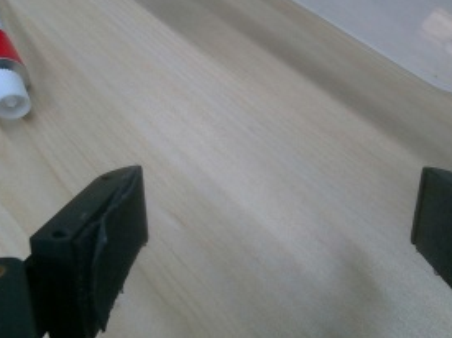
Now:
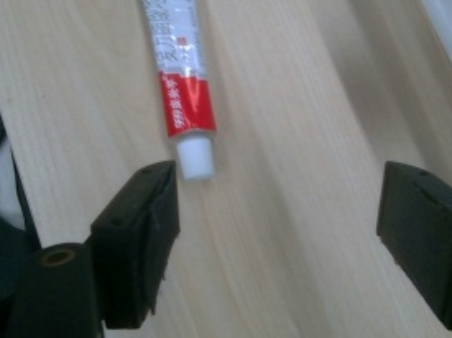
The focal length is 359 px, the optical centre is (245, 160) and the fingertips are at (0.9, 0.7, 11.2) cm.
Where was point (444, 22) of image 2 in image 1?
out of view
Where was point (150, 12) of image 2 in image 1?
out of view
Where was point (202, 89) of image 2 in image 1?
out of view
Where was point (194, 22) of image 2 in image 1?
out of view
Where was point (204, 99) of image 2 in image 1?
[0, 39]
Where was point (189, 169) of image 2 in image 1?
out of view
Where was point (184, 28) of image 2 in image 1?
out of view
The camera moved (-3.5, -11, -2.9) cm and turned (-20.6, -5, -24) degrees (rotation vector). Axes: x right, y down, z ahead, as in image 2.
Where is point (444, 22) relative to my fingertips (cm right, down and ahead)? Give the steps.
In image 1: out of view, so can't triangulate
Depth ≈ 12.4 cm
Right of the camera = (x - centre x) * depth / focal length = (444 - 245) * 12.4 / 359 = 6.9 cm
Down from the camera = (y - centre y) * depth / focal length = (22 - 160) * 12.4 / 359 = -4.8 cm
Offset = (right, down, depth) - fingertips = (6.9, -4.8, 12.4) - (0.9, 0.7, 11.2) = (6.0, -5.5, 1.2) cm
Is that point where the fingertips would close? no
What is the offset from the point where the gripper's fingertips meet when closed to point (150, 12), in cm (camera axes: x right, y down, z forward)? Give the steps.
In image 1: out of view, so can't triangulate
Depth ≈ 15.7 cm
Right of the camera = (x - centre x) * depth / focal length = (150 - 245) * 15.7 / 359 = -4.2 cm
Down from the camera = (y - centre y) * depth / focal length = (12 - 160) * 15.7 / 359 = -6.5 cm
Offset = (right, down, depth) - fingertips = (-4.2, -6.5, 15.7) - (0.9, 0.7, 11.2) = (-5.1, -7.2, 4.5) cm
Is that point where the fingertips would close? no
